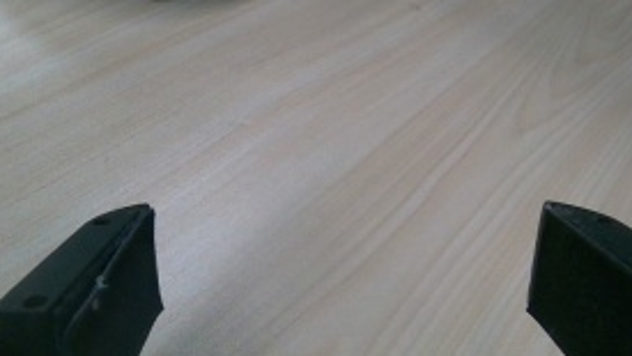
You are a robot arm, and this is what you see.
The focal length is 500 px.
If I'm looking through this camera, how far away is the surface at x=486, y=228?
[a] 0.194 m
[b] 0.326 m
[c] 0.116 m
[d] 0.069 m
a

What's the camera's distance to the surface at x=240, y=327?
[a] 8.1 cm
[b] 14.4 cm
b

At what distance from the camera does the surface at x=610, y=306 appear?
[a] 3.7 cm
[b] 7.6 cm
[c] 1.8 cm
b

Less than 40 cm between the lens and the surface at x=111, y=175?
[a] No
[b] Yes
b

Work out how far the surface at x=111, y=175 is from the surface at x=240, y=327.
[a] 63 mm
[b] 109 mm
a

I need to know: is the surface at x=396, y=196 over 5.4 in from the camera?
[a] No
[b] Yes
b

